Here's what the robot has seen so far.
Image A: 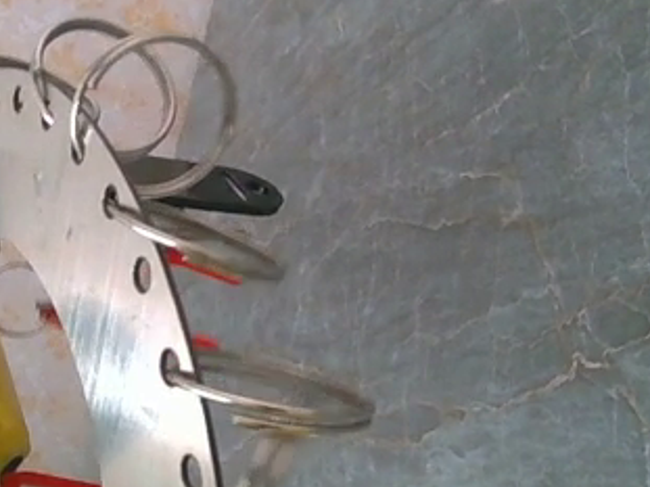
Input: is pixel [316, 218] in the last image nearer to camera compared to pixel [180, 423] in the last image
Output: no
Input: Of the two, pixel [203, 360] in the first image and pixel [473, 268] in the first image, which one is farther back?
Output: pixel [473, 268] in the first image
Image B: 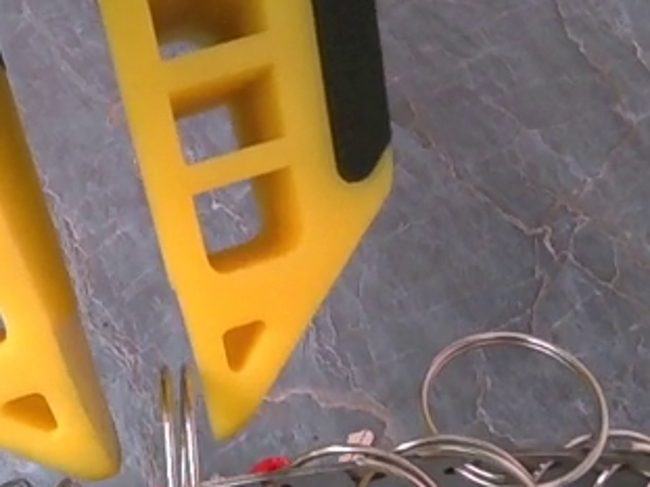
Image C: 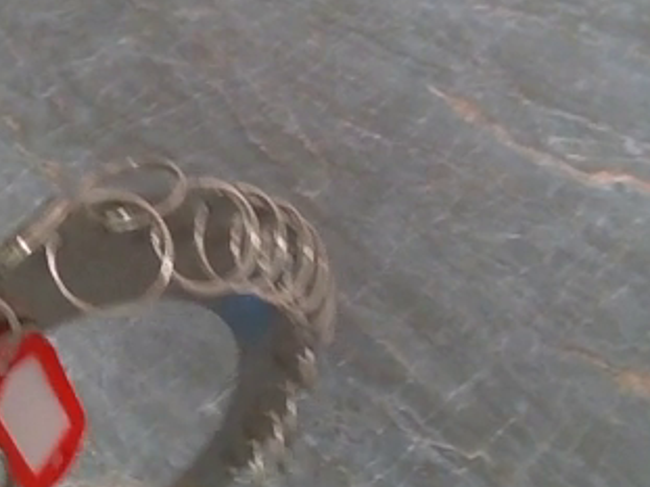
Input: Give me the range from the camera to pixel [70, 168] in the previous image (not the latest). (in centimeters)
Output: 32.7 centimeters
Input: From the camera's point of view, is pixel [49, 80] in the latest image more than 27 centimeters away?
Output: yes
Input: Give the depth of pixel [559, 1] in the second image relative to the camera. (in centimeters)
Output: 37.5 centimeters
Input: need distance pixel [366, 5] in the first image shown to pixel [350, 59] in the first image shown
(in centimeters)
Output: 3.1 centimeters
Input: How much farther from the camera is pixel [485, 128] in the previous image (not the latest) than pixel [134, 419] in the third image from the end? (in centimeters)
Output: 24.7 centimeters
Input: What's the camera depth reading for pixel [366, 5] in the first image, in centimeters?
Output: 46.4 centimeters
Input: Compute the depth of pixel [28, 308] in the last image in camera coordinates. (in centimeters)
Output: 14.2 centimeters
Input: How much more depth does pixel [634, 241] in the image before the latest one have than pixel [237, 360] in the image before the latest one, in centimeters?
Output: 21.9 centimeters
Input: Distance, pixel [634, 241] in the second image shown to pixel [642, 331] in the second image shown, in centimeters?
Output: 3.6 centimeters
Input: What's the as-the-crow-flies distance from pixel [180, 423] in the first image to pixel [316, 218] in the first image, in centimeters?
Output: 37.0 centimeters
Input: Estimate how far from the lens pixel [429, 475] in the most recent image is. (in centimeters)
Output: 29.9 centimeters
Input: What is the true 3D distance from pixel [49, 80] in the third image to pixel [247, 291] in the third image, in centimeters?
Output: 29.8 centimeters
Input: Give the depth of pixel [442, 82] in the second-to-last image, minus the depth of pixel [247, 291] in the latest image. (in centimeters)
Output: 17.6 centimeters
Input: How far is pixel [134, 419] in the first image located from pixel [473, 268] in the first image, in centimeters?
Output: 26.3 centimeters
